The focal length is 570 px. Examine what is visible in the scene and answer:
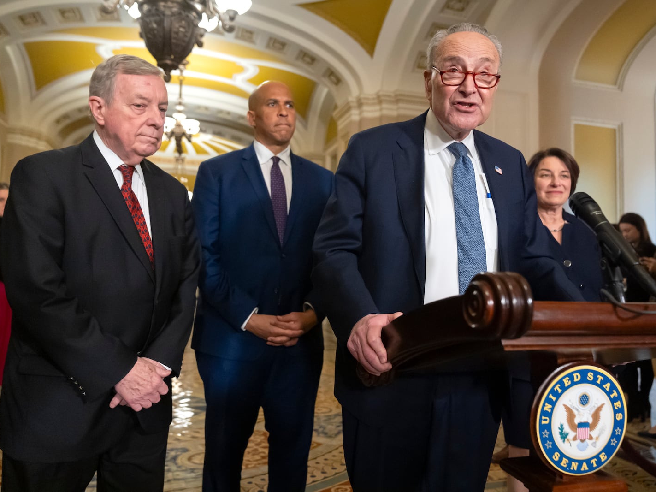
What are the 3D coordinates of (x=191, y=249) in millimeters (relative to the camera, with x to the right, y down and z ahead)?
(-430, 10, 1785)

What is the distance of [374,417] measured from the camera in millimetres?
1313

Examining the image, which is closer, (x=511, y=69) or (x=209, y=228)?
(x=209, y=228)

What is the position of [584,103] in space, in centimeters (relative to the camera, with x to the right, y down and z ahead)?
(310, -171, 687)

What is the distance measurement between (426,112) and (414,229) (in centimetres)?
44

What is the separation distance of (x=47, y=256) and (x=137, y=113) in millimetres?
458

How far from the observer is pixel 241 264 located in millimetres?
2202

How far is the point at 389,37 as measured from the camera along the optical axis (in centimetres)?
803

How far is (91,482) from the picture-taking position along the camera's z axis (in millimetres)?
2965

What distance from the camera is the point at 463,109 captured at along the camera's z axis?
1.37 metres

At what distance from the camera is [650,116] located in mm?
7088

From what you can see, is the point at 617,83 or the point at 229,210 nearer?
the point at 229,210

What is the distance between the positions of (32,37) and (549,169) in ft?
28.3

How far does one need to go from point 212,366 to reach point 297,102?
34.9ft

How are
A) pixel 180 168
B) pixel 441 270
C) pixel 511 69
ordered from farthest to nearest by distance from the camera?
pixel 180 168
pixel 511 69
pixel 441 270

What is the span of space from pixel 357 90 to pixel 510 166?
769 centimetres

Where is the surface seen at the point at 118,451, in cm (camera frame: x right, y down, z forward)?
(-58, 57, 157)

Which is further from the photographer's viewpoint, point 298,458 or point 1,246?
point 298,458

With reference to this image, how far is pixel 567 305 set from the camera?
83 centimetres

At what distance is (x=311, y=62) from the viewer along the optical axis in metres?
9.39

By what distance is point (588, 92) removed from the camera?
6.90 metres

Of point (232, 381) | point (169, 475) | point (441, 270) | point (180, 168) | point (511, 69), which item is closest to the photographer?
point (441, 270)

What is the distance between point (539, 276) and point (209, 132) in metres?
14.1
